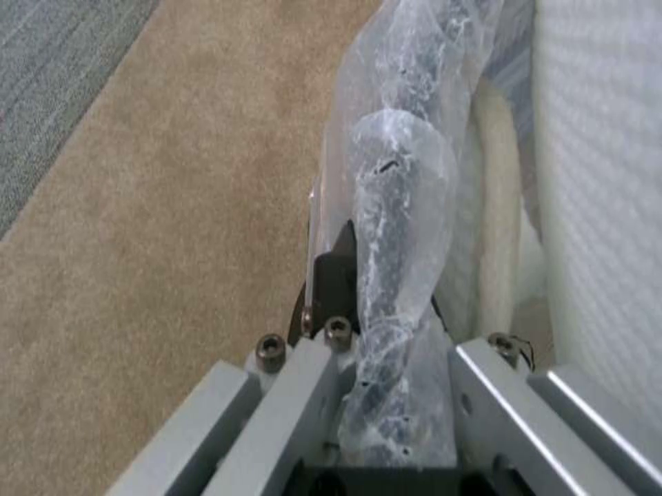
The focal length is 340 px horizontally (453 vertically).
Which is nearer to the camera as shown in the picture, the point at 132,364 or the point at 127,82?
the point at 132,364

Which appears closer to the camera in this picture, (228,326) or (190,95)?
(228,326)

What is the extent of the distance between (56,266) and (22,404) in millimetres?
116

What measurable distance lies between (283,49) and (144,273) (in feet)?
1.142

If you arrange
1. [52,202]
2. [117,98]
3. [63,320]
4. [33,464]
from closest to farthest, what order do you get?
[33,464] < [63,320] < [52,202] < [117,98]

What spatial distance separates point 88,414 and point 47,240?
0.172 metres

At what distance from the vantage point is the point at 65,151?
44.4 centimetres

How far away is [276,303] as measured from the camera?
403 mm

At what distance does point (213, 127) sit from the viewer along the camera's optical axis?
0.484 meters

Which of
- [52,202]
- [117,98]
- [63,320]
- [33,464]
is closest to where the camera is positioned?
[33,464]

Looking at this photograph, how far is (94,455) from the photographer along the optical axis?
325 mm

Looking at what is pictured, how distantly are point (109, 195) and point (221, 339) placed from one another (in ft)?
0.688

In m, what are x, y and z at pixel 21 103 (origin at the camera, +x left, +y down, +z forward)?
(0.429, -0.154, 0.466)

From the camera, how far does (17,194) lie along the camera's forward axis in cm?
41.6

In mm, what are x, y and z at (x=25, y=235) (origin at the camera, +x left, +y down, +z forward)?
(360, -13, 396)

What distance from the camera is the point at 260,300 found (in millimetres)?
402

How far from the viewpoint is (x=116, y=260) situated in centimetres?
39.7

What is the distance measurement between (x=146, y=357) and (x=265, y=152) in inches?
9.80

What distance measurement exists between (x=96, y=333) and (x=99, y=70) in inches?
12.58

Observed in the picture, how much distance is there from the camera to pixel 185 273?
0.402 m

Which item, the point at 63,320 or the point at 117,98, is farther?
the point at 117,98

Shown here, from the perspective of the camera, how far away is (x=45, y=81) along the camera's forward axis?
0.485 meters

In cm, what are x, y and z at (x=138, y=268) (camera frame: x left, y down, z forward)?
(22.6, 1.6, 39.7)
